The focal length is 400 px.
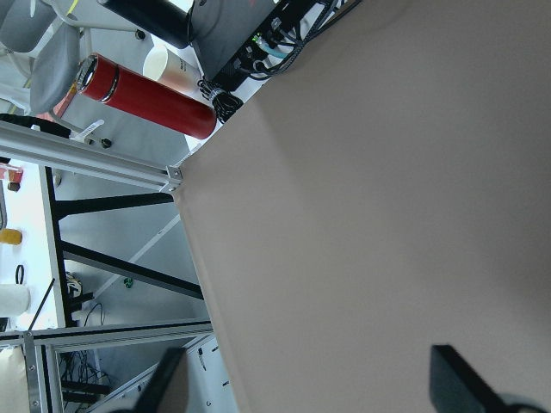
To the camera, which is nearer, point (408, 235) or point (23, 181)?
point (408, 235)

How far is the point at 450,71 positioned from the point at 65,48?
2023 mm

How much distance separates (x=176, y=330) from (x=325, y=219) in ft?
3.05

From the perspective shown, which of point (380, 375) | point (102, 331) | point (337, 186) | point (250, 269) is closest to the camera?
point (380, 375)

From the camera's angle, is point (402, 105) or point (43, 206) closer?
point (402, 105)

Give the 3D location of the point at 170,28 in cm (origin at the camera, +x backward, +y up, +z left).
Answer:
(-72.4, 32.6, 19.1)

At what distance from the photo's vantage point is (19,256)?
1.22 metres

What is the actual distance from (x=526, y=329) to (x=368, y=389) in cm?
15.9

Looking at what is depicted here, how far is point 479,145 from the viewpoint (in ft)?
1.28

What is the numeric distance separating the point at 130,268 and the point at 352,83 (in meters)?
1.05

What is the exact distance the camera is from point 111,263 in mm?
1267

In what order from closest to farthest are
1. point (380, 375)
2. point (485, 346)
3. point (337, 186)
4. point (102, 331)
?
point (485, 346)
point (380, 375)
point (337, 186)
point (102, 331)

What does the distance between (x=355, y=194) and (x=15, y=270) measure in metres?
1.19

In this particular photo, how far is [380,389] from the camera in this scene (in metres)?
0.40

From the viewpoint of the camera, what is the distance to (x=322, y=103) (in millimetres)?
509

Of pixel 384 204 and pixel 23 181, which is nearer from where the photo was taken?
pixel 384 204

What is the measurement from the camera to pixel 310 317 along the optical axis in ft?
1.53

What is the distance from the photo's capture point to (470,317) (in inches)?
14.28

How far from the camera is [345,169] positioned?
476 millimetres

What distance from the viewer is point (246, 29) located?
0.61 metres

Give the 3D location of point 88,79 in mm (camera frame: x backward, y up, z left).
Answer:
(-556, 180, 261)

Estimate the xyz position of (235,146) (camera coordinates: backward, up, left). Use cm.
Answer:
(-59.0, 9.1, 6.0)

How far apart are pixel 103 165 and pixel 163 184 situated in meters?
0.10
